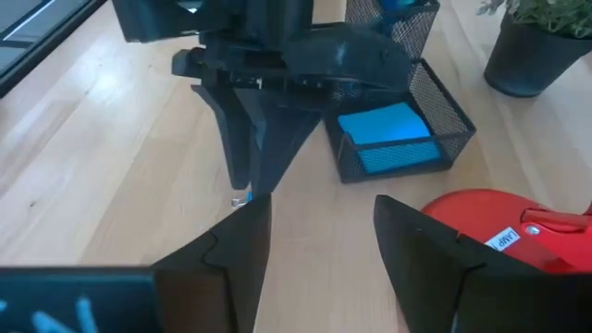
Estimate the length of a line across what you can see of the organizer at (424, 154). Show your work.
Actual size ≈ 11.5 cm
Edge pixels: (332, 148), (457, 105)
Apparent size = √((457 - 332)² + (148 - 105)²) = 132 px
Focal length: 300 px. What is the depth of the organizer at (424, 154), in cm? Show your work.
Distance = focal length · actual size / apparent size = 300 · 11.5 / 132 = 26.1 cm
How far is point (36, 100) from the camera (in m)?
0.338
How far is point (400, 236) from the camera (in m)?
0.086
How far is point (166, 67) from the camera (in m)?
0.377
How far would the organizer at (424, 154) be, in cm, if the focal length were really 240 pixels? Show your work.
Distance = focal length · actual size / apparent size = 240 · 11.5 / 132 = 20.9 cm
